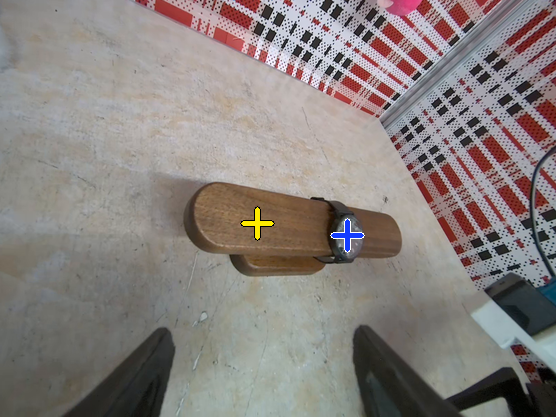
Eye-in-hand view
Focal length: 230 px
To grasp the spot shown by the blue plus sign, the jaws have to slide right.
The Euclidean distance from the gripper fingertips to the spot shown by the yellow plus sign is 0.091m.
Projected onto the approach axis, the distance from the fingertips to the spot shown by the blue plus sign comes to 0.123m.
